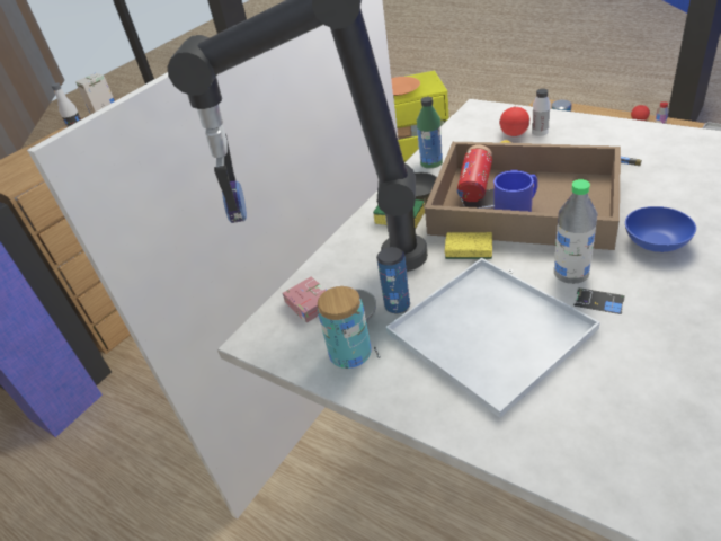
Input: What distance separates the can at (239,203) from the camera, in m?
Output: Roughly 1.22 m from the viewpoint.
Input: how far is it the tray at (492,334) to the box at (304,299)
In m, please.
Output: I get 0.38 m.
Input: Compute the depth of the tray at (492,334) in camera coordinates. In m, please.
Output: Approximately 1.11 m.
Input: Determine whether the spot at (317,38) is positioned farther from the camera than the box at (304,299). Reply YES or NO.
Output: YES
